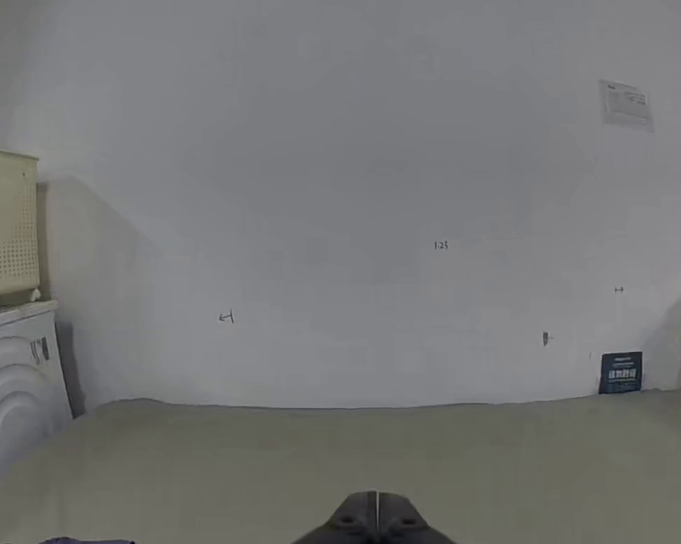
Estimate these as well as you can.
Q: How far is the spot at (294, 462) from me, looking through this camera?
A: 0.787 meters
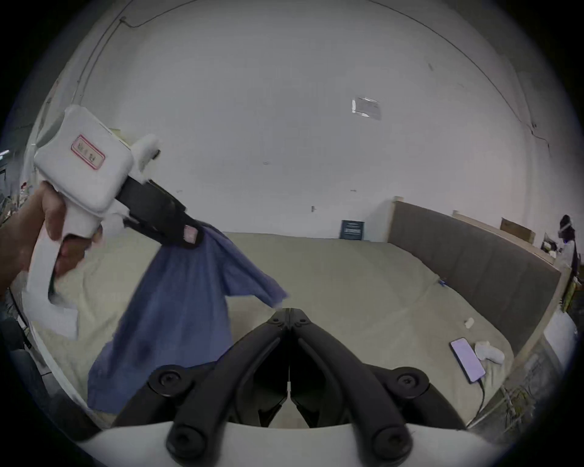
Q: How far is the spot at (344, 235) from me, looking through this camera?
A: 1.237 meters
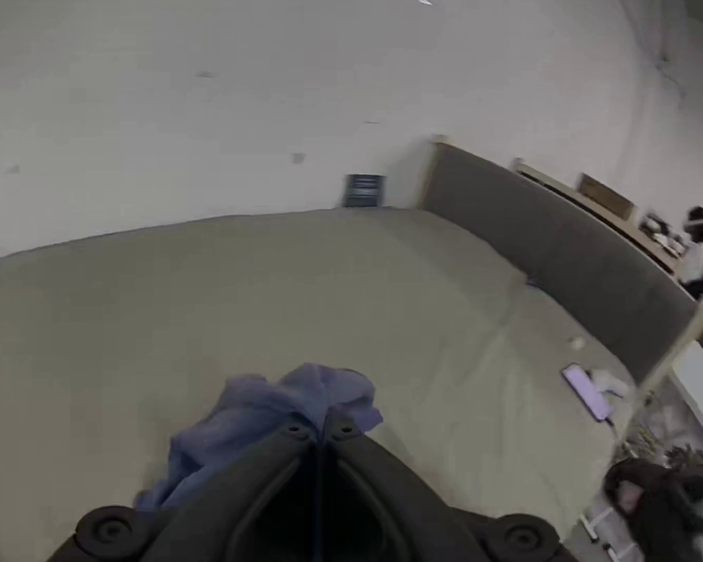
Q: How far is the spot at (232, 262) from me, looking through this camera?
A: 0.704 meters
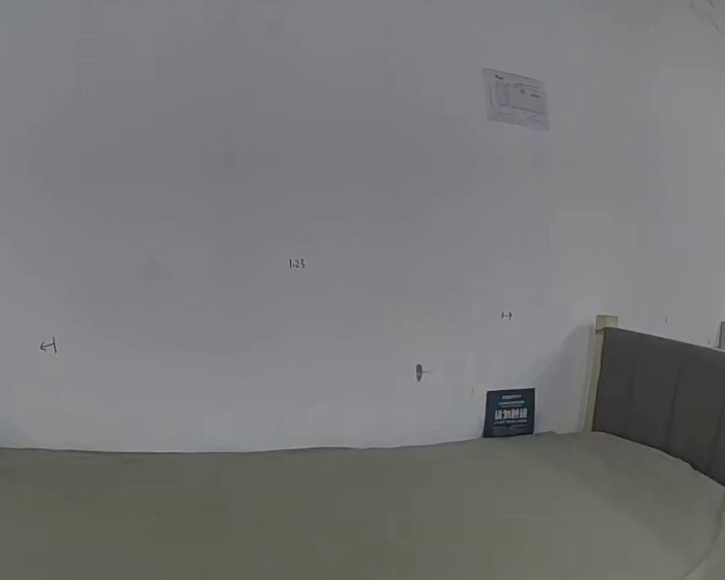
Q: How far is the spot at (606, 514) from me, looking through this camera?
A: 0.815 meters
